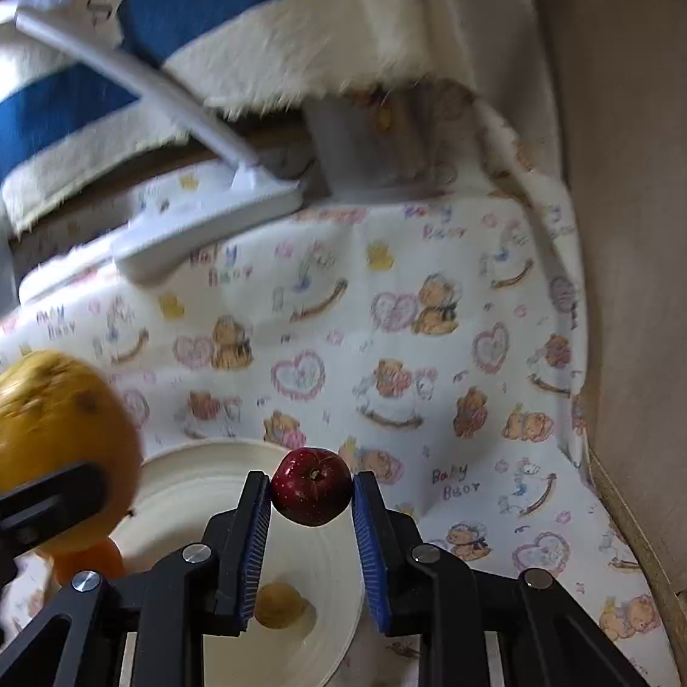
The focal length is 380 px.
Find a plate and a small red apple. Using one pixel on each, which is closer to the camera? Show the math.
Plate: at (189, 481), depth ≈ 24.5 cm
Small red apple: at (311, 487), depth ≈ 11.4 cm
Compare the depths: 11.4 < 24.5
Closer to the camera: small red apple
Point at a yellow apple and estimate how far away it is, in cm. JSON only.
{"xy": [43, 438], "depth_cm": 10.3}
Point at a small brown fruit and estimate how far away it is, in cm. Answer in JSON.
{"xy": [280, 606], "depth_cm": 15.3}
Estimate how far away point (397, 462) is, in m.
0.234
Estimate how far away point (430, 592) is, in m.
0.067
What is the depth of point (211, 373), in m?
0.247
